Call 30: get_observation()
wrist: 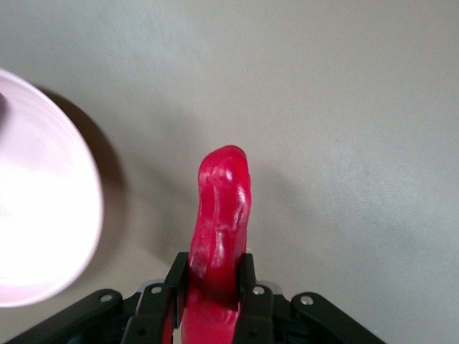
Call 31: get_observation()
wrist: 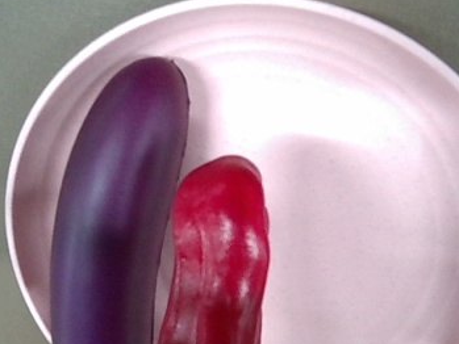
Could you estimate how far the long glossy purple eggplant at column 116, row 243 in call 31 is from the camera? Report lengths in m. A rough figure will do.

0.16

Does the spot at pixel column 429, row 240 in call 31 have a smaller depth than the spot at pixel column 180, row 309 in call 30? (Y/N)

N

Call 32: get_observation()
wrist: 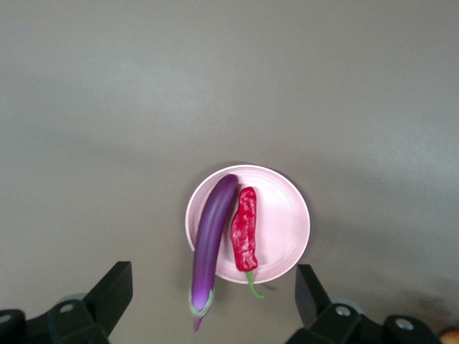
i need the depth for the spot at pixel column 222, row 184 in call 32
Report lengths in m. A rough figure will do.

0.43

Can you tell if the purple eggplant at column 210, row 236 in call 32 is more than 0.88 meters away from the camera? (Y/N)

N

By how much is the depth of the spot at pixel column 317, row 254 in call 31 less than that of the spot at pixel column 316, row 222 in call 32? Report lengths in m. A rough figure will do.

0.25

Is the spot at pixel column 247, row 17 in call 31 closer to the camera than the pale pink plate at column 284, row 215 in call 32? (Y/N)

Y

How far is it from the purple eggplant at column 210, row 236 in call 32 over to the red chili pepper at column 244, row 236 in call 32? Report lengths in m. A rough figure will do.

0.05

